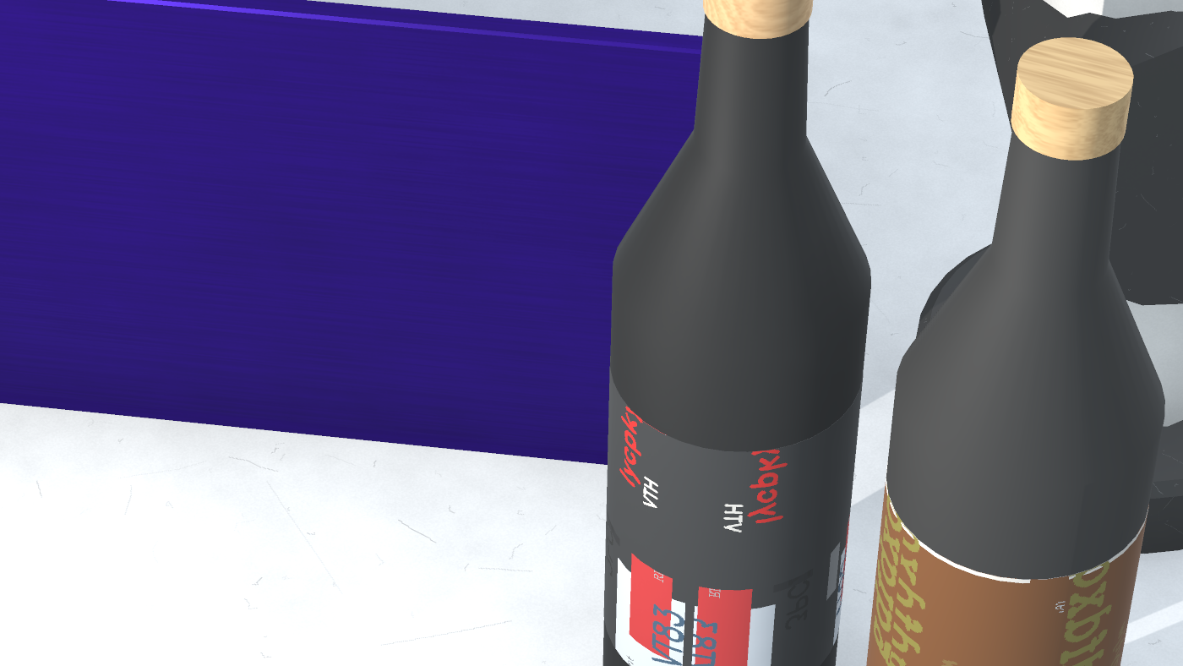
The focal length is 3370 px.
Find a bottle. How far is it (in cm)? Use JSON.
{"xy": [1027, 410], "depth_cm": 91.8}
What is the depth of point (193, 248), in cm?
113.2
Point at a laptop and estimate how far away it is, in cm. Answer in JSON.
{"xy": [326, 215], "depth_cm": 111.0}
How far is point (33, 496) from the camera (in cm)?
117.8
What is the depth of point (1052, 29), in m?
1.07
